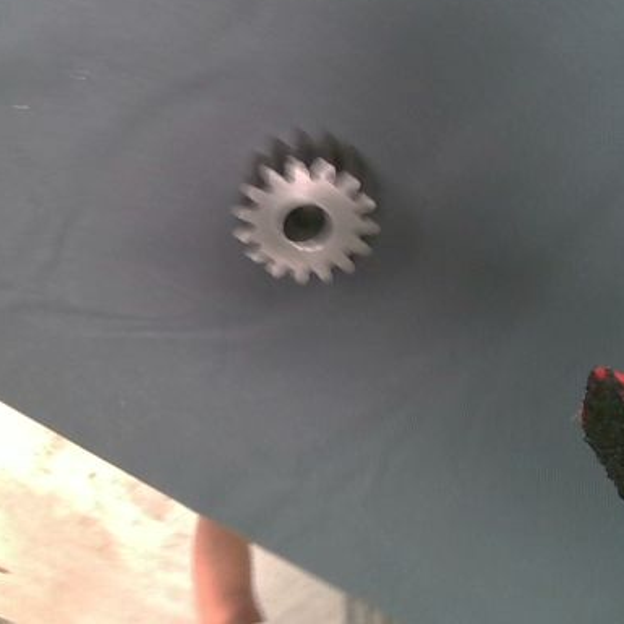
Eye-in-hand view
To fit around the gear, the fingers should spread 4.0 cm.
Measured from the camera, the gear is 19.5 cm away.
